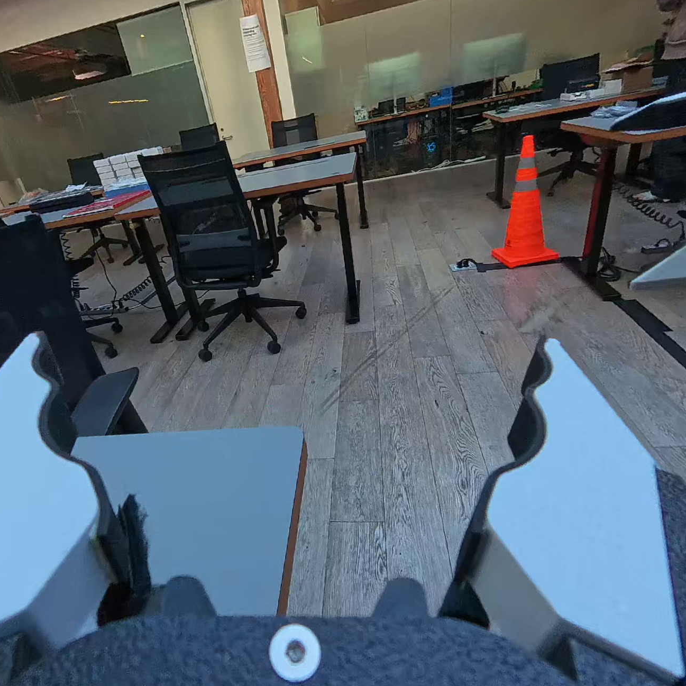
**Question:** How far is it from the surface at 586,467 over to the surface at 144,197? Use m. Leave out the unit.
**Answer:** 2.74

**Question:** In this image, is the surface at 340,350 over 1.4 m away from the camera? (Y/N)
**Answer:** Y

**Question:** Under 2.7 m from the camera, the surface at 582,2? (Y/N)
**Answer:** N

**Question:** Estimate the camera's range to the surface at 144,197. Use m. Leave out the unit.
**Answer:** 2.38

**Question:** How far would I have to move to get from the surface at 340,350 to the surface at 272,456 in a straight line? Use m. Leave out the unit.
**Answer:** 1.69

**Question:** Where along the depth axis is the surface at 140,481, counting from the camera? Use m. Leave out the unit.
**Answer:** 0.50

**Question:** distance camera the surface at 410,244
Use m. Leave out the unit.
**Answer:** 3.50

**Question:** How far does the surface at 582,2 sit from the surface at 140,481? Use m. Leave out the unit.
**Answer:** 6.74

